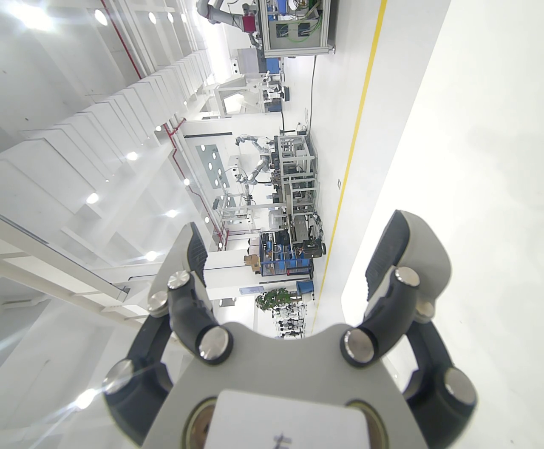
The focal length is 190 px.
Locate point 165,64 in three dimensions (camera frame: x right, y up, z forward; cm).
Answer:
(-315.3, 371.4, 484.6)

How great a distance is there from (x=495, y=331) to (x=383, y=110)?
6.039 feet

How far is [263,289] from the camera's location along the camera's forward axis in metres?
5.851

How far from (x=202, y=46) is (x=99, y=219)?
5.552 metres

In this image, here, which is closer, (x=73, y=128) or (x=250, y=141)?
(x=73, y=128)

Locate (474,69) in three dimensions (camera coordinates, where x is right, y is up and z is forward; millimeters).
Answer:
(197, 149, 200)

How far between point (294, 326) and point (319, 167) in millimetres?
5793

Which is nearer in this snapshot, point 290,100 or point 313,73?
point 313,73

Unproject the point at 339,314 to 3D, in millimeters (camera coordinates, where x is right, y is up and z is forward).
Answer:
(928, -1915, 3441)

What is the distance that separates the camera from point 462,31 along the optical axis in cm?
20.7

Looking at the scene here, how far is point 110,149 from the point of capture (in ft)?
11.013

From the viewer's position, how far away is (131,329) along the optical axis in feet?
15.544

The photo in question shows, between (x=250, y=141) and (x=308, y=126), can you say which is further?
(x=250, y=141)

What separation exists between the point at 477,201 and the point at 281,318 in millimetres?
7634

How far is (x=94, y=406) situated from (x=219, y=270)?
3361 mm

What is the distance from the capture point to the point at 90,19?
3.411 m

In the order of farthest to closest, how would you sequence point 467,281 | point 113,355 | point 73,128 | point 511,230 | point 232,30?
point 232,30
point 113,355
point 73,128
point 467,281
point 511,230

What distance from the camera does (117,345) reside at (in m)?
4.367

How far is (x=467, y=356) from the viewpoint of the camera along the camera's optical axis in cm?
24.3

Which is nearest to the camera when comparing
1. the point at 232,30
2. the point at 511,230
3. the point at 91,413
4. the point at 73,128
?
the point at 511,230

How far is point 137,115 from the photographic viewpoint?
3.722 metres

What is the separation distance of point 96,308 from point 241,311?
4096 mm

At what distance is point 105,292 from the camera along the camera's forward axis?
153.88 inches
